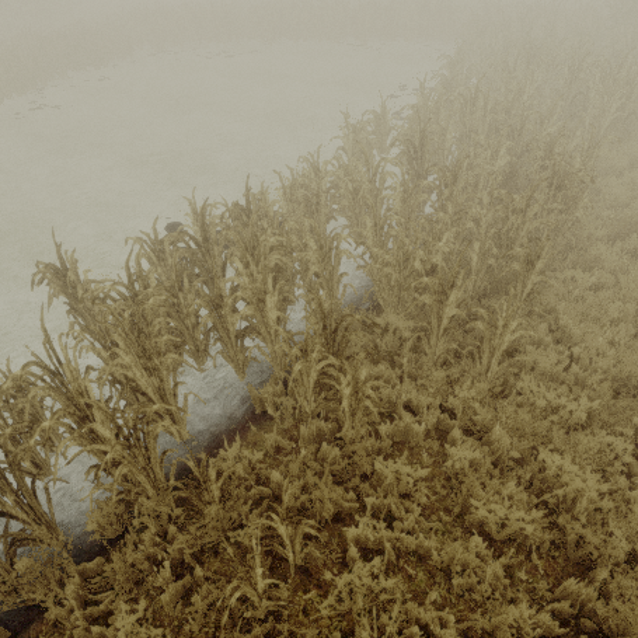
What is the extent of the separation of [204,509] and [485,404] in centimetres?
359

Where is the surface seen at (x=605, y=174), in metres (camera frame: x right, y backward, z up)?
(6.62, -10.80, 3.30)

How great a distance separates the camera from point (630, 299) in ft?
21.5

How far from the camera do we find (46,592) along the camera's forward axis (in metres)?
3.83

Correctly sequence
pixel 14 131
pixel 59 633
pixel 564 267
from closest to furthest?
pixel 59 633 < pixel 564 267 < pixel 14 131

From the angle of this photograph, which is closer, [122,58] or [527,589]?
[527,589]

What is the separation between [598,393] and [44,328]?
6099 mm

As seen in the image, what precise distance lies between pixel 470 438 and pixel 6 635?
503 cm

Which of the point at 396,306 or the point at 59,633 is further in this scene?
the point at 396,306

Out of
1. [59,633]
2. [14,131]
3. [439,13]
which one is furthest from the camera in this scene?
[439,13]

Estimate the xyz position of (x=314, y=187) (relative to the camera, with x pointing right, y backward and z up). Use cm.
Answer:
(-9, -951, 268)

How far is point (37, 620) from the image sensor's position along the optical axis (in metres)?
3.99

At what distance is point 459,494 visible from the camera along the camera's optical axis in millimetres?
4506

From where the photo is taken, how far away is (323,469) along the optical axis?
4.89 meters

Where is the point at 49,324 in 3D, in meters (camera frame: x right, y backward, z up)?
(-5.06, -8.35, -0.13)

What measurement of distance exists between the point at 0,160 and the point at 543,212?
16.7 m

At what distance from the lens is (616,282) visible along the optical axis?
7516 millimetres

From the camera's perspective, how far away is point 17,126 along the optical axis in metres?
18.2

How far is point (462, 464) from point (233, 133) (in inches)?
595

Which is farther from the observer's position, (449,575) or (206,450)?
(206,450)

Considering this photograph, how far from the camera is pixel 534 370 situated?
5.92 m

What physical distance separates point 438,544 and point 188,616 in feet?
7.73

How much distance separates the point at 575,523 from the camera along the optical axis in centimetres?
406
